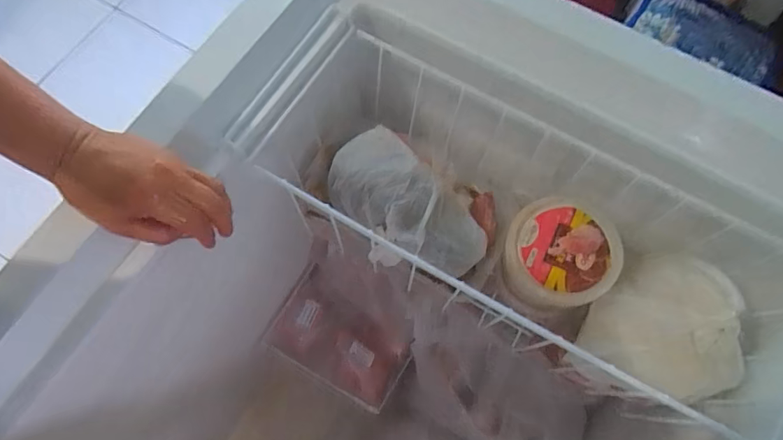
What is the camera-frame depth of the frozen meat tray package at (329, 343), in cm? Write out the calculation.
Edges: (290, 291), (407, 364)
Physical size parallel to the image plane ≈ 23.8 cm
Size in pixels = √((407 − 290)² + (364 − 291)²) = 138 px
Focal length ≈ 450 px
Distance = focal length × physical size / size in pixels = 450 × 23.8 / 138 = 77.6 cm
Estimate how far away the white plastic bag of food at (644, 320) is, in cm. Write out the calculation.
Edges: (563, 358), (744, 358)
Physical size parallel to the image plane ≈ 18.4 cm
Size in pixels = 744 − 563 = 181 px
Distance = focal length × physical size / size in pixels = 450 × 18.4 / 181 = 45.7 cm
